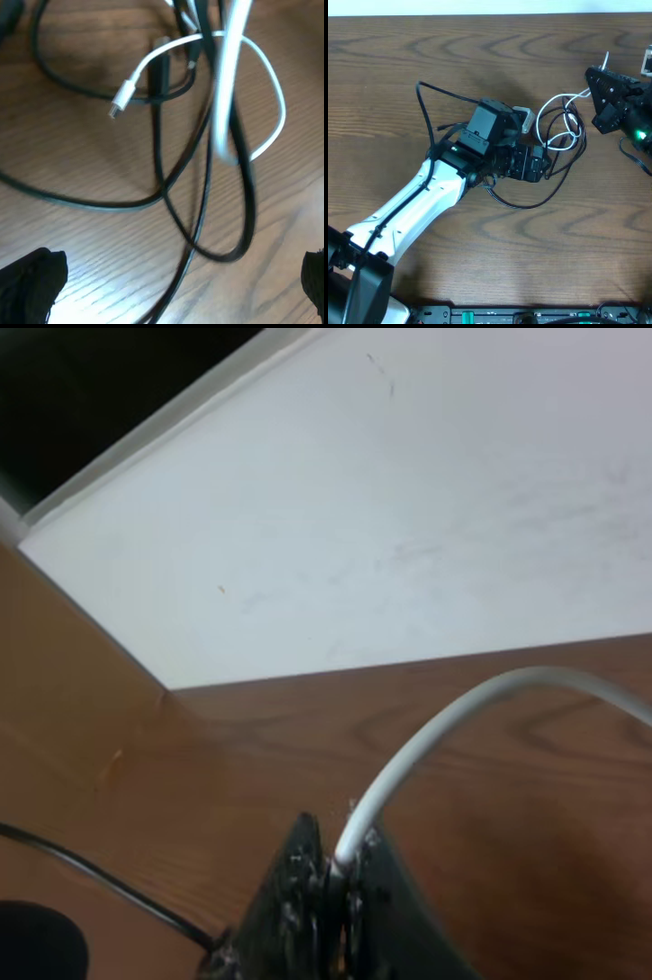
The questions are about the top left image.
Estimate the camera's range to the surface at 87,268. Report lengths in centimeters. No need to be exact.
The depth is 19 cm.
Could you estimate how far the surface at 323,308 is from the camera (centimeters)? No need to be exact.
About 9 cm from the camera.
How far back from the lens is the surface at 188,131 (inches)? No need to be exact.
Maybe 9 in.
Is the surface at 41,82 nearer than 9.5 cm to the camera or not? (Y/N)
N.
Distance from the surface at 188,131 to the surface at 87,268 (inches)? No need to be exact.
approx 5 in
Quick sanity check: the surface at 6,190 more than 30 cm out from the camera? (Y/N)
N.
